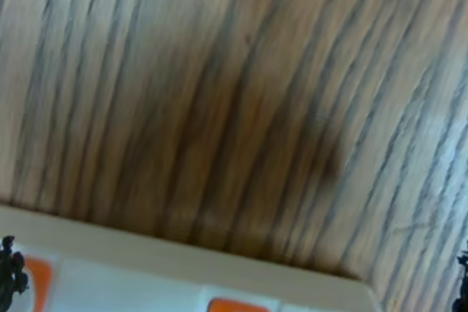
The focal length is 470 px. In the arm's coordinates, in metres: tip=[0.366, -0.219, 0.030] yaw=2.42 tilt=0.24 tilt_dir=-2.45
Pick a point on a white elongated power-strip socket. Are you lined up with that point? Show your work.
White elongated power-strip socket: at (133, 295)
Going straight down, the gripper lands at: (236, 194)
Gap right in the image: about -0.025 m
Gap up in the image: about -0.017 m
Image right, in the arm's axes = (cos(yaw), sin(yaw)) = (cos(2.42), sin(2.42)) = (-0.751, 0.661)
Image up, in the arm's axes = (-sin(yaw), cos(yaw)) = (-0.661, -0.751)
Move = gap right * image right + gap up * image up = -0.025 * (-0.751, 0.661) + (-0.017) * (-0.661, -0.751) = (0.030, -0.004) m
Goal = tip + move = (0.366, -0.219) + (0.030, -0.004) = (0.396, -0.223) m
Distance to move = sqrt(0.030^2 + (-0.004)^2) = 0.030 m
Lined up (within 0.02 m)? 0.030 >= 0.02, so no
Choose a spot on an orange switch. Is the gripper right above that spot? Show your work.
Orange switch: at (226, 308)
Going straight down, the gripper lands at: (236, 194)
Gap right in the image: about -0.003 m
Gap up in the image: about -0.020 m
Image right, in the arm's axes = (cos(yaw), sin(yaw)) = (cos(2.42), sin(2.42)) = (-0.751, 0.661)
Image up, in the arm's axes = (-sin(yaw), cos(yaw)) = (-0.661, -0.751)
Move = gap right * image right + gap up * image up = -0.003 * (-0.751, 0.661) + (-0.020) * (-0.661, -0.751) = (0.015, 0.013) m
Goal = tip + move = (0.366, -0.219) + (0.015, 0.013) = (0.381, -0.206) m
Distance to move = sqrt(0.015^2 + 0.013^2) = 0.01985 m
Lined up (within 0.02 m)? 0.01985 < 0.02, so yes
